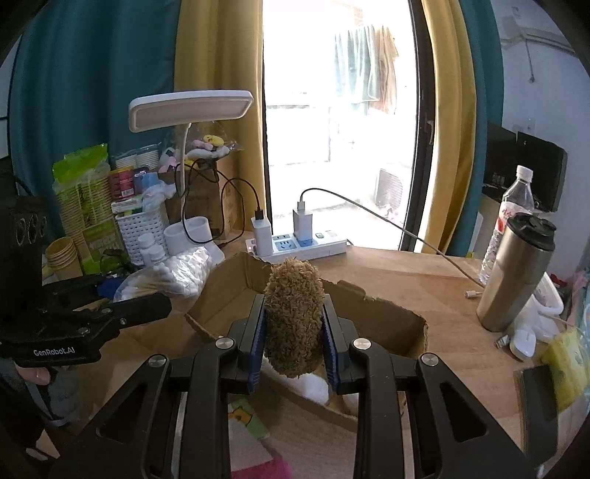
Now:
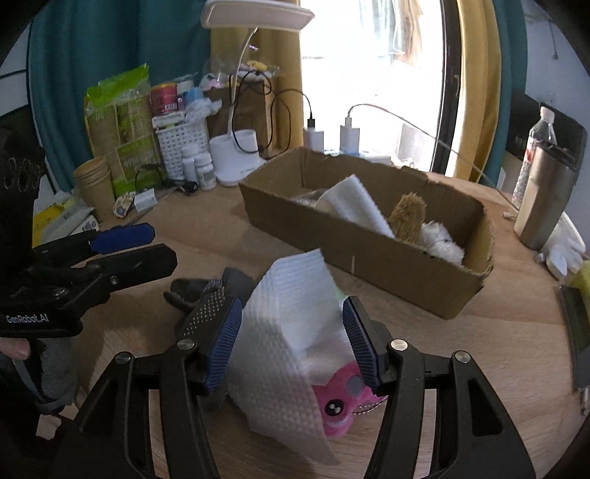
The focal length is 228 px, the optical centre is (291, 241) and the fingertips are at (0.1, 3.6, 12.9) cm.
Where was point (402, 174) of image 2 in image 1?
[338, 288]
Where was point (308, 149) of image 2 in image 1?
[250, 255]
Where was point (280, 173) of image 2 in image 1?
[222, 278]
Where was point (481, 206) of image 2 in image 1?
[422, 321]
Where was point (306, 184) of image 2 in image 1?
[251, 285]
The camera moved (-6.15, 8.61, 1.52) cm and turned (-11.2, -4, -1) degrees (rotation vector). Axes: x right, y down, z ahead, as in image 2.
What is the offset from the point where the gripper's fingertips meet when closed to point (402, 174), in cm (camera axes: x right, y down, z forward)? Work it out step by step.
Match in image 1: (338, 288)
Lens distortion: too large to triangulate
Depth ≈ 23.8 cm
Right of the camera ≈ 13.2 cm
Down from the camera ≈ -7.9 cm
From the fingertips = (right, down, depth) − fingertips = (13.2, -7.9, 23.8) − (0.1, 3.6, 12.9) = (13.1, -11.5, 10.9) cm
Between the fingers? no
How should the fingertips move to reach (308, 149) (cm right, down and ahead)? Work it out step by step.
Match in image 1: (250, 255)
Lens distortion: too large to triangulate
Depth ≈ 30.5 cm
Right of the camera ≈ 2.5 cm
Down from the camera ≈ -13.0 cm
From the fingertips = (right, down, depth) − fingertips = (2.5, -13.0, 30.5) − (0.1, 3.6, 12.9) = (2.4, -16.6, 17.6) cm
Between the fingers? no
